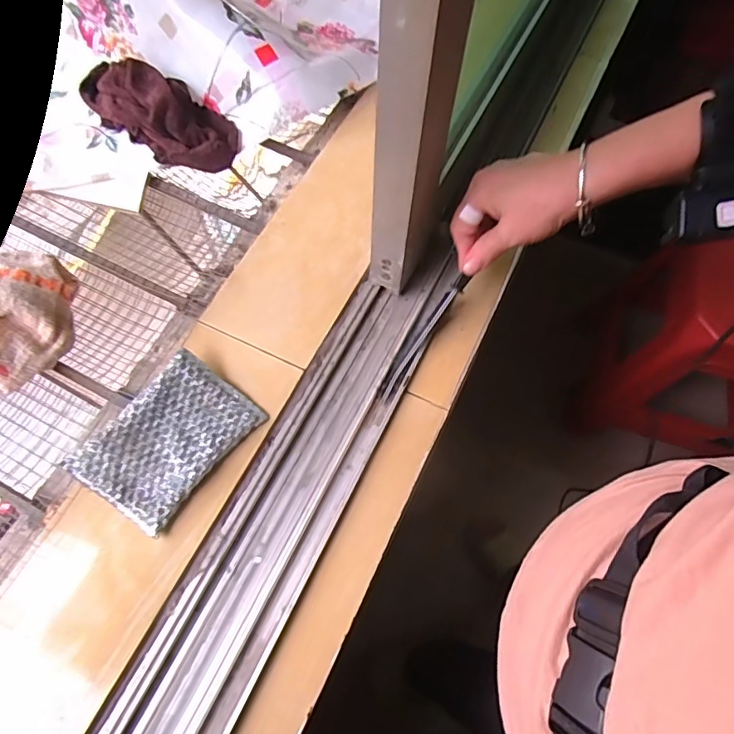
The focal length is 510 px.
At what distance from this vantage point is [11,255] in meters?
0.48

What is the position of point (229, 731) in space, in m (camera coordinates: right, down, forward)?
(-0.092, 0.246, 0.343)

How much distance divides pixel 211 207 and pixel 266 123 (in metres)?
0.11

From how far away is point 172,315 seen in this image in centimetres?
49.9

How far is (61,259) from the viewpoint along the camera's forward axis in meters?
0.53

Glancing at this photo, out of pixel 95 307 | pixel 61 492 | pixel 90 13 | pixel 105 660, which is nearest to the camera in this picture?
pixel 105 660

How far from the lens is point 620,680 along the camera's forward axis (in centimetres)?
24.6

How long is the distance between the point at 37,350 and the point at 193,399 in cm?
15.0

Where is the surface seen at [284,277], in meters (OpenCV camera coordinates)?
(-0.080, -0.086, 0.490)

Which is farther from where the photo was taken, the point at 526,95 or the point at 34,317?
the point at 526,95

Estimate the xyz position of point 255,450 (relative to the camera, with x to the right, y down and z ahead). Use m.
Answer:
(-0.094, 0.070, 0.430)

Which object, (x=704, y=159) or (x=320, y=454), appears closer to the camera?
(x=704, y=159)

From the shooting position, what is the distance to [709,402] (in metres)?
1.02

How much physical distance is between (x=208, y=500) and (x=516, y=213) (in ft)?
1.07

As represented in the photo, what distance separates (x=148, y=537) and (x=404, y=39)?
378 millimetres

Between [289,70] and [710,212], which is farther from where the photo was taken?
[289,70]

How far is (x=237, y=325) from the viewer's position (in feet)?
1.54

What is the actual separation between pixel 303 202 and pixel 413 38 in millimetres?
282

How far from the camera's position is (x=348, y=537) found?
15.61 inches

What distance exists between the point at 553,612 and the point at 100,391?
0.41 metres

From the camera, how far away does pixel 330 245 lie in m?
0.51

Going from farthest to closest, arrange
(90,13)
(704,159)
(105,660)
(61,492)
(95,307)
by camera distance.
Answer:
(90,13)
(95,307)
(61,492)
(105,660)
(704,159)

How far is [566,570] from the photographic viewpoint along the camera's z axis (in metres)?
0.32
